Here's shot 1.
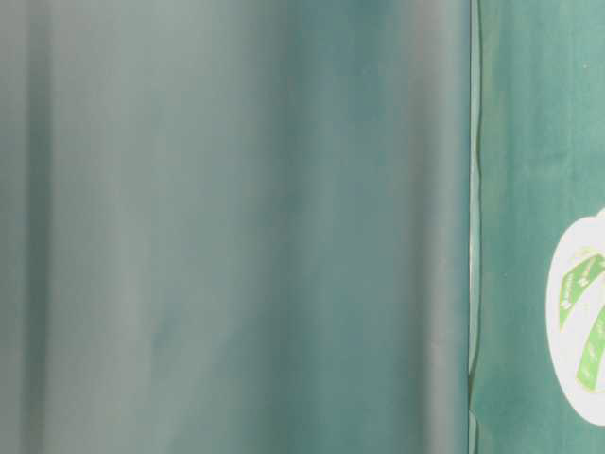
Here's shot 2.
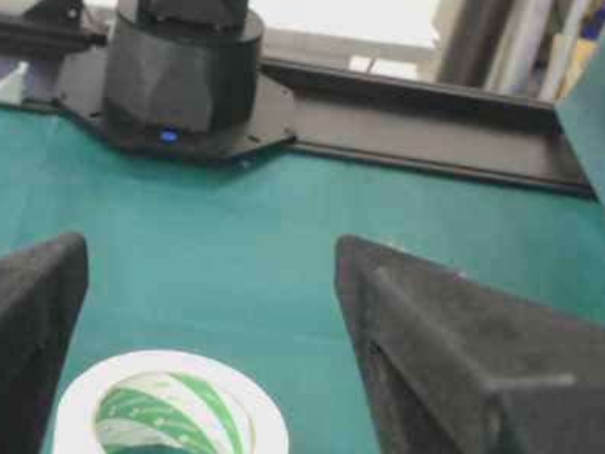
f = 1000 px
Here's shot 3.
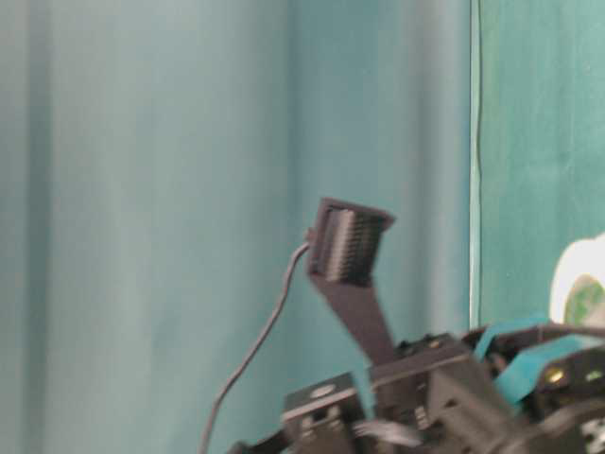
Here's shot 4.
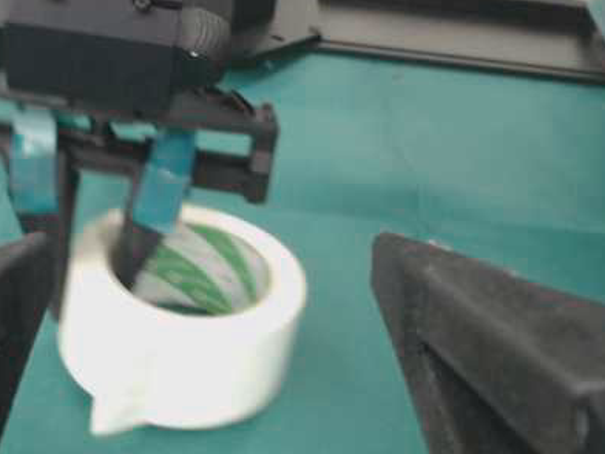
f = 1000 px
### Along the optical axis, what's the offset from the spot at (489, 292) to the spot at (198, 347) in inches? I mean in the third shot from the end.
Relative to the camera, the spot at (198, 347) is deeper than the spot at (489, 292) by 18.2 inches.

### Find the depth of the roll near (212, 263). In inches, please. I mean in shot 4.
The distance from the camera to the roll near (212, 263) is 18.5 inches.

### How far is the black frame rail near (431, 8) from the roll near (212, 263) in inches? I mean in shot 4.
As the crow flies, the black frame rail near (431, 8) to the roll near (212, 263) is 20.8 inches.

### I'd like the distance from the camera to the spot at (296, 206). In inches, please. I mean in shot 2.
The spot at (296, 206) lies at roughly 29.4 inches from the camera.

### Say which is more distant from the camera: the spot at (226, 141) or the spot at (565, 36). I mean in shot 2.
Between the spot at (226, 141) and the spot at (565, 36), the greater distance from the camera belongs to the spot at (565, 36).

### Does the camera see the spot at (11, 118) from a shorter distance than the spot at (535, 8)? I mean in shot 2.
Yes.

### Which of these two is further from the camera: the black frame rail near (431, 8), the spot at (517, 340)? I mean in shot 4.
Measured from the camera, the farther of the black frame rail near (431, 8) and the spot at (517, 340) is the black frame rail near (431, 8).

